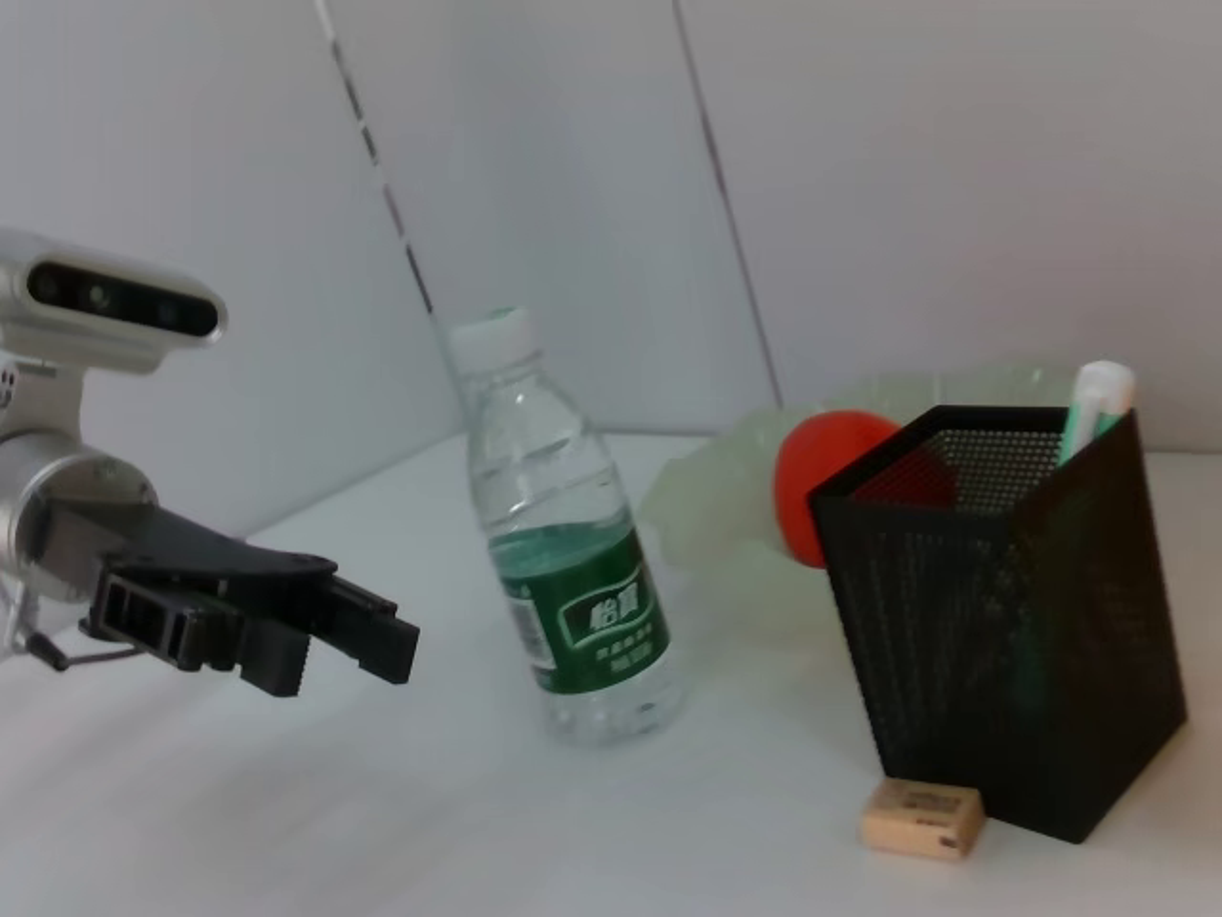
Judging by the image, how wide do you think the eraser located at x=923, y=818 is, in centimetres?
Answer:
about 2.3 cm
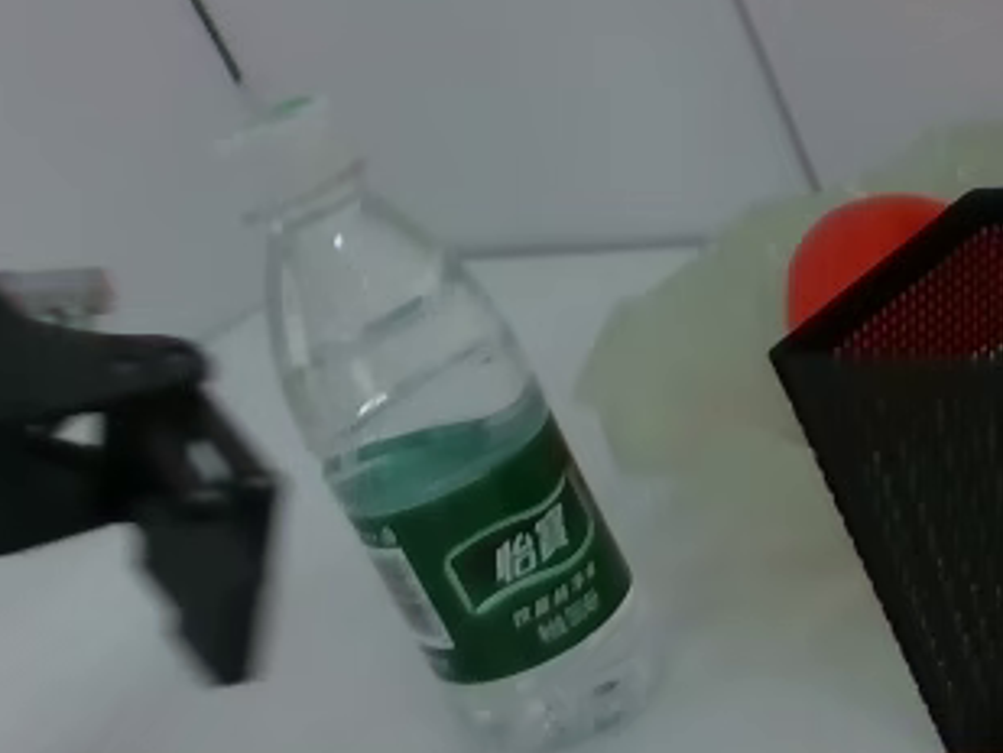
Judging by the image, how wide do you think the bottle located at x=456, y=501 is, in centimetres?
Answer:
about 5.9 cm
